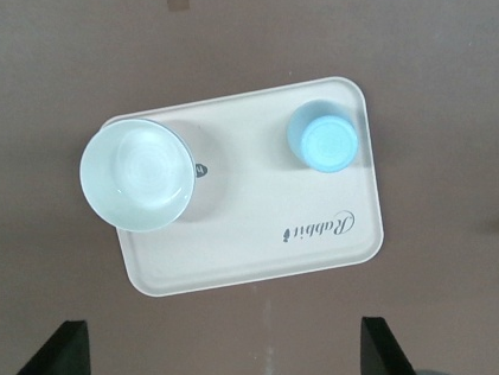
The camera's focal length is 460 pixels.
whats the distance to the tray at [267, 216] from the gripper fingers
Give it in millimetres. 378
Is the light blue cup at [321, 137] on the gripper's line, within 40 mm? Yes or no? no
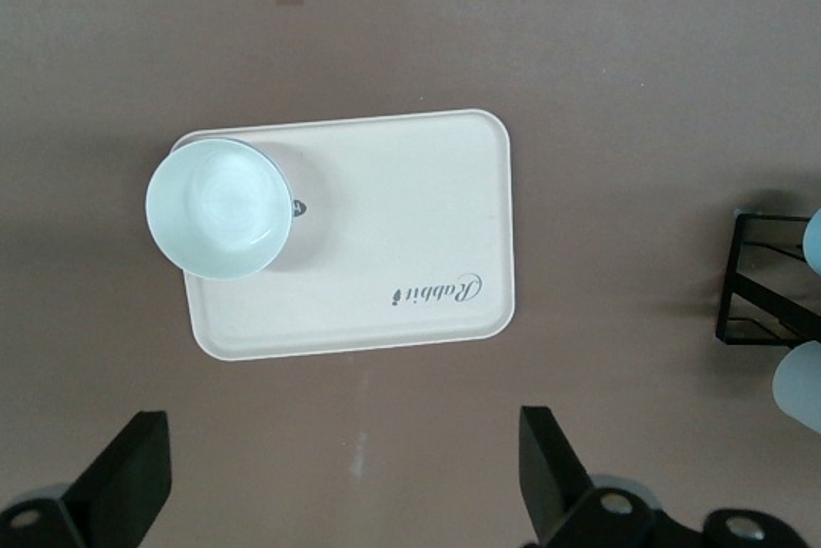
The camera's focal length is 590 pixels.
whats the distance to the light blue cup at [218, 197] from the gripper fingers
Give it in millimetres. 390
